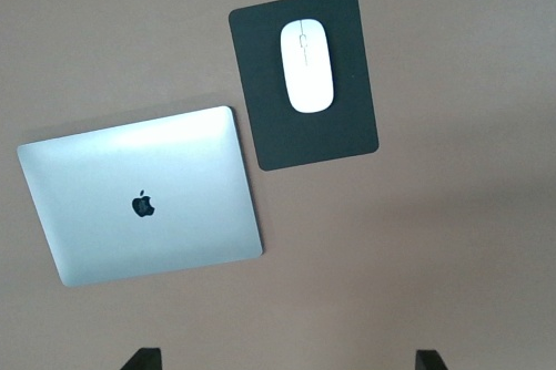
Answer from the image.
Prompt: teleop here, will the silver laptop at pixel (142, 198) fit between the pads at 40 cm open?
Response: yes

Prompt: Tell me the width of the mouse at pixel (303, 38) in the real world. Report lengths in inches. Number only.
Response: 2.3

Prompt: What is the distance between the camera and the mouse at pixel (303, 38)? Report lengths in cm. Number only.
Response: 52.7

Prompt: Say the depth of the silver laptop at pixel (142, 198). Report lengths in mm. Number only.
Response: 595

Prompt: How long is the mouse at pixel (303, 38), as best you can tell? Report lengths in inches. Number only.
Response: 4.5

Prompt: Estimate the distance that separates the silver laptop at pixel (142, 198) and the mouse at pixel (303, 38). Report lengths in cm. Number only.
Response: 30.6

